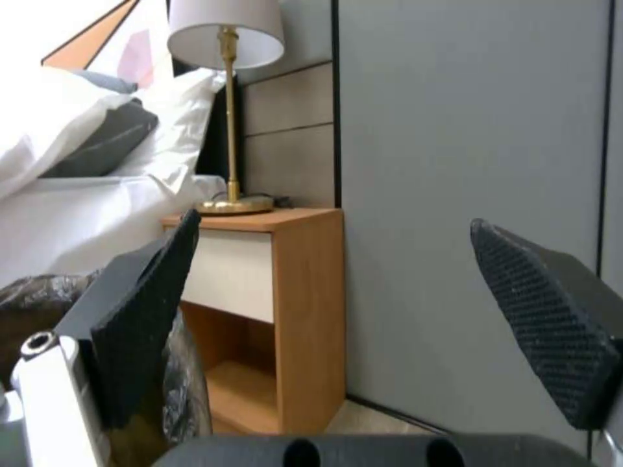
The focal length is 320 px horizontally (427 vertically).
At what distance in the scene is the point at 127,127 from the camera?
857 mm

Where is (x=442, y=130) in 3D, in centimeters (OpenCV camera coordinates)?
(28.8, -17.0, 70.0)

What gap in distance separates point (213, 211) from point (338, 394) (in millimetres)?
500

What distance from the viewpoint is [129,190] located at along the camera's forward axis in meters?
0.78

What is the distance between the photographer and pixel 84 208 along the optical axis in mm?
697

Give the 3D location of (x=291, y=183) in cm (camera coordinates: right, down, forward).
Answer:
(-6.5, -11.0, 95.7)

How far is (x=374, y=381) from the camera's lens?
2.804ft

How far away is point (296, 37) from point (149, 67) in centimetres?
61.7

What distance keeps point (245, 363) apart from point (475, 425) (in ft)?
2.04

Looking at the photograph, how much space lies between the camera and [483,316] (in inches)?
27.03

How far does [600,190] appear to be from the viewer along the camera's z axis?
559 millimetres

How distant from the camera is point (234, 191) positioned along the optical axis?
0.85 m

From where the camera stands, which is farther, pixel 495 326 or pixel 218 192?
pixel 218 192

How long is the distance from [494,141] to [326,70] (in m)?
0.44

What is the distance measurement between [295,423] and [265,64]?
718 mm

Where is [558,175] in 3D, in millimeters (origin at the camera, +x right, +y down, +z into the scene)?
(462, -80, 590)

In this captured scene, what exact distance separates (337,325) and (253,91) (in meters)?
0.60

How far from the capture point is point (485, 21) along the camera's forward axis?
63.5 centimetres

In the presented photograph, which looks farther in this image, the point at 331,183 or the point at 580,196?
the point at 331,183

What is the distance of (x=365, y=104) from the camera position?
0.80 metres

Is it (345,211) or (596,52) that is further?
(345,211)
